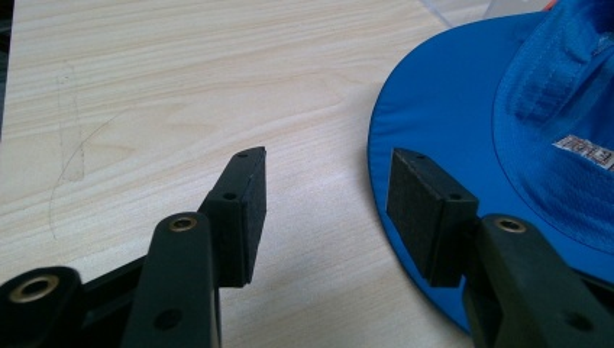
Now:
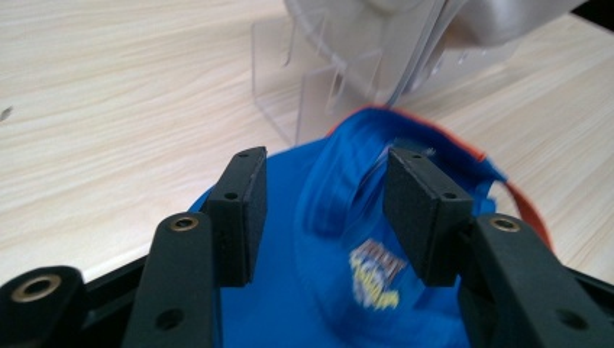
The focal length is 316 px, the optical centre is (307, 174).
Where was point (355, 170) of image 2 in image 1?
[582, 46]
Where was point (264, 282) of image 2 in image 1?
[463, 152]
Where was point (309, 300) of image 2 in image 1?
[511, 179]
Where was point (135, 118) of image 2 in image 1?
[298, 0]
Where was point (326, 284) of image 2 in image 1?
[531, 167]
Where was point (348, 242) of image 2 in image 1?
[547, 134]
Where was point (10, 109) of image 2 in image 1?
out of view
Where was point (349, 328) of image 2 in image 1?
[569, 208]
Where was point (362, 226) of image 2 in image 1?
[562, 122]
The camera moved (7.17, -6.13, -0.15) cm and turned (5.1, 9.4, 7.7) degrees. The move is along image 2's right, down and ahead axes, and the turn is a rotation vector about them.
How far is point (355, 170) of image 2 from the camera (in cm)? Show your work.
In image 1: (582, 46)
Lens distortion: small
With the camera's turn undone = (582, 46) rotated by (-5.1, -9.4, -7.7) degrees = (480, 62)
Shift in x = 480 - 355 = 125 px
Pixels from centre = 480 - 307 = 173 px
Depth = (focal length * move right - pixels from centre * move ahead) / shift = (316 * 7.17 - 173 * (-0.15)) / 125 = (2265.72 - (-25.95)) / 125 = 2291.67 / 125 = 18.3 cm
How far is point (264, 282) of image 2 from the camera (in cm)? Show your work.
In image 1: (463, 152)
Lens distortion: small
With the camera's turn undone = (463, 152) rotated by (-5.1, -9.4, -7.7) degrees = (400, 165)
Shift in x = 400 - 264 = 136 px
Pixels from centre = 400 - 307 = 93 px
Depth = (focal length * move right - pixels from centre * move ahead) / shift = (316 * 7.17 - 93 * (-0.15)) / 136 = (2265.72 - (-13.95)) / 136 = 2279.67 / 136 = 16.8 cm
